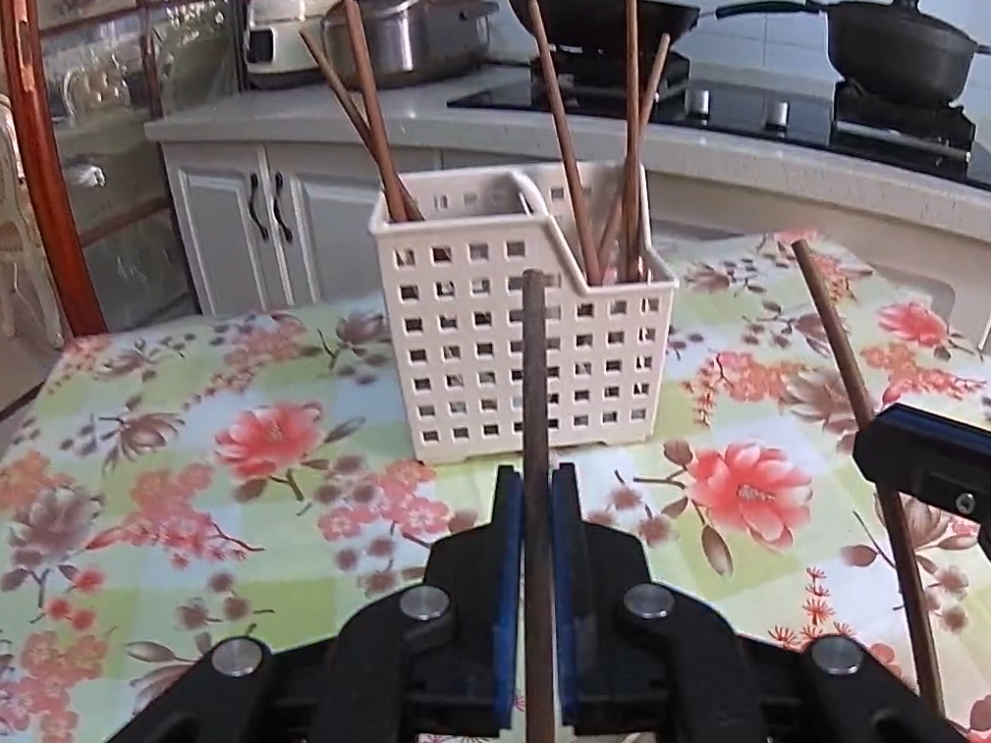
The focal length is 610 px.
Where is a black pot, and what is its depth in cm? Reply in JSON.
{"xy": [896, 51], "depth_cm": 63.5}
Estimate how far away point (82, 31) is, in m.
0.949
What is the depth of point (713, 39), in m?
1.072
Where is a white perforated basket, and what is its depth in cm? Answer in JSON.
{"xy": [454, 269], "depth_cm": 27.8}
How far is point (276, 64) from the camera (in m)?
1.150
